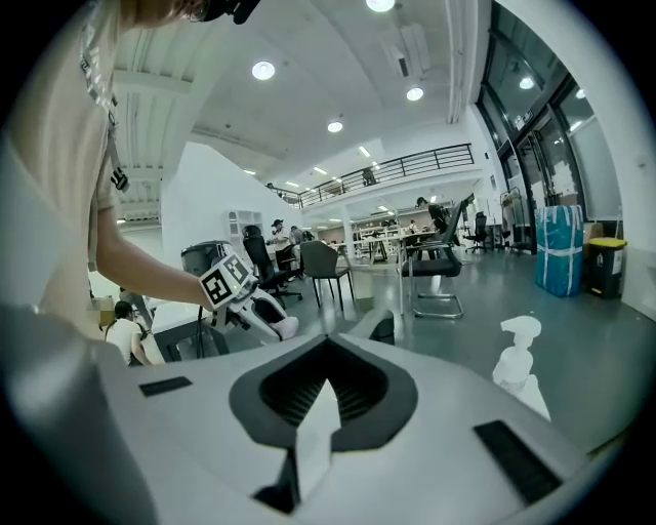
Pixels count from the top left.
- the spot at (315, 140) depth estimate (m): 6.0
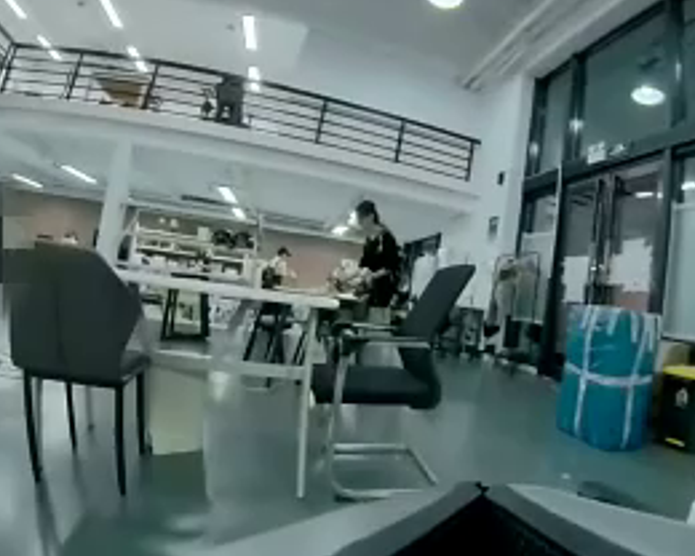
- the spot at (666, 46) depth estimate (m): 3.0
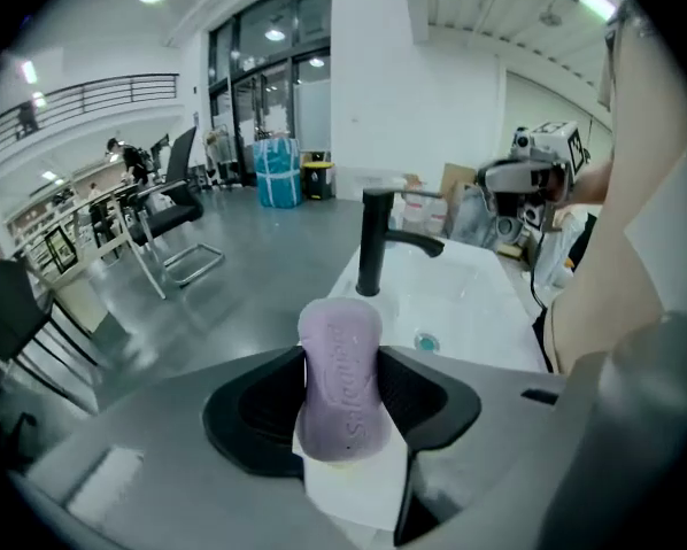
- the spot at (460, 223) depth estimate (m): 1.9
